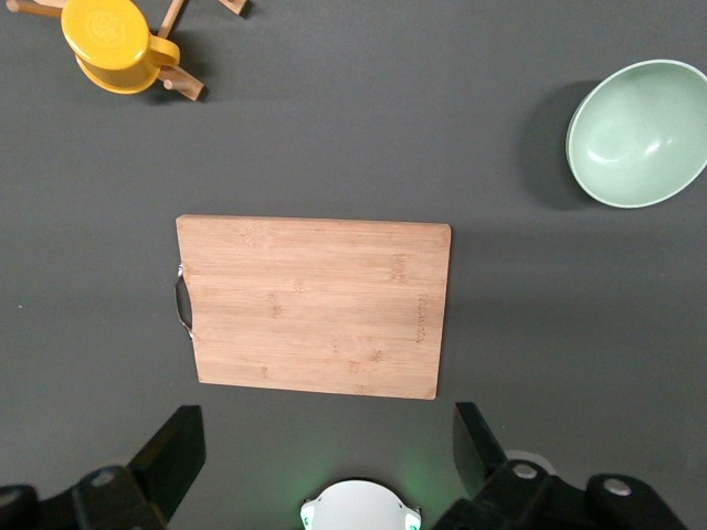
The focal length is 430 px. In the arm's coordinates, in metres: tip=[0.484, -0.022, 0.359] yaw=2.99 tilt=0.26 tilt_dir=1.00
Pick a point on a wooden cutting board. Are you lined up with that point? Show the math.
Wooden cutting board: at (307, 304)
Going straight down, the gripper lands at: (380, 226)
Offset right in the image ≈ -0.091 m
Offset up in the image ≈ -0.101 m
Image right, in the arm's axes = (cos(yaw), sin(yaw)) = (cos(2.99), sin(2.99)) = (-0.989, 0.151)
Image up, in the arm's axes = (-sin(yaw), cos(yaw)) = (-0.151, -0.989)
Move = offset right × image right + offset up × image up = -0.091 × (-0.989, 0.151) + (-0.101) × (-0.151, -0.989) = (0.105, 0.086) m
Goal = tip + move = (0.484, -0.022) + (0.105, 0.086) = (0.589, 0.064) m
Distance to move = √(0.105² + 0.086²) = 0.136 m
Lined up (within 0.02 m)? 0.136 ≥ 0.02, so no
